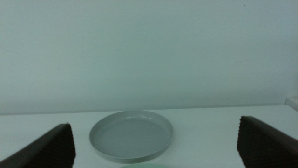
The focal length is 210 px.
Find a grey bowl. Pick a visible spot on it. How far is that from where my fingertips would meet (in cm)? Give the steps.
Where the fingertips would meet: pixel (158, 142), depth ≈ 11.9 cm
Grey bowl: pixel (131, 135), depth ≈ 50.1 cm
Ahead = object depth − fingertip depth = 50.1 − 11.9 = 38.2 cm
Right of the fingertips ≈ -4.2 cm
Down from the fingertips ≈ 8.9 cm
Distance = √(ahead² + right² + down²) = √(38.2² + (-4.2)² + 8.9²) = 39.4 cm
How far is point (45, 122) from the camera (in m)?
0.555
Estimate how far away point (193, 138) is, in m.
0.491
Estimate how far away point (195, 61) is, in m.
0.645
